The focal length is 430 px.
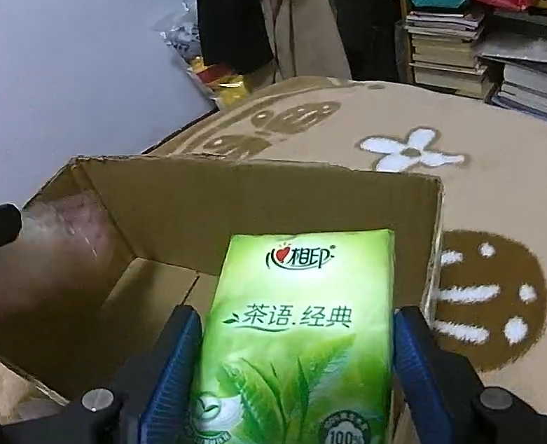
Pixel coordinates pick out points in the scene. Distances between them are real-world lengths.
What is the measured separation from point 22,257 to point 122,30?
106.3 cm

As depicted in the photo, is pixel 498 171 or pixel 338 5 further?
pixel 338 5

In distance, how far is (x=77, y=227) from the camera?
28.8cm

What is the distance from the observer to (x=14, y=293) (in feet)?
0.784

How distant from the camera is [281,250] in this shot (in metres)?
0.126

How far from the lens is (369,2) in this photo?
3.485 feet

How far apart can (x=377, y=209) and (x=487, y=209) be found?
6.11 inches

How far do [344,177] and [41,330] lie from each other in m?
0.226

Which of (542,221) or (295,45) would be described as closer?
(542,221)

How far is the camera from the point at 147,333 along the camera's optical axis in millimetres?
294

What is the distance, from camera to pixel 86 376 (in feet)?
0.894

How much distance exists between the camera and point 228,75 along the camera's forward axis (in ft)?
3.862

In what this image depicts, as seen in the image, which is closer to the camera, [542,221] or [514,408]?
[514,408]

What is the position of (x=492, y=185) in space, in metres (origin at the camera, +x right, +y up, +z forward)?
(0.185, 0.029, 0.331)

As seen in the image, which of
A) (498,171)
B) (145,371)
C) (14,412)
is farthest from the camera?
(498,171)

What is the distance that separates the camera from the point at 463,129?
16.19 inches

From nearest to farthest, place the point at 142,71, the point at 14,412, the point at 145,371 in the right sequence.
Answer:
the point at 145,371 → the point at 14,412 → the point at 142,71

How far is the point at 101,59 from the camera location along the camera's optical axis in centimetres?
109.9

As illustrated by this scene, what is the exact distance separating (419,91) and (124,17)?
942 mm

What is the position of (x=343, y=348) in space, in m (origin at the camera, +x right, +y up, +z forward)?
(0.017, -0.031, 0.102)

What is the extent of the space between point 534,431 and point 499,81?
113.2 centimetres

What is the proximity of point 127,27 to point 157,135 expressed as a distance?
0.361 m

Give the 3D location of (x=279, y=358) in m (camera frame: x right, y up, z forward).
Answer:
(0.001, -0.034, 0.104)
